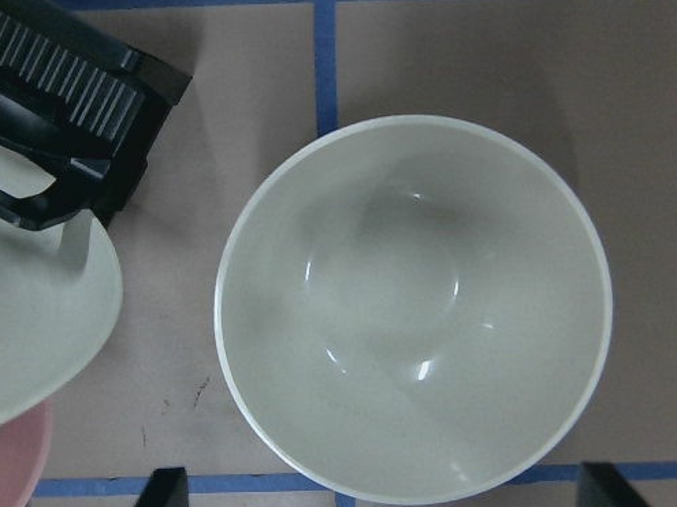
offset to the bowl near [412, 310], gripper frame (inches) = right 1; up 0; forward 6
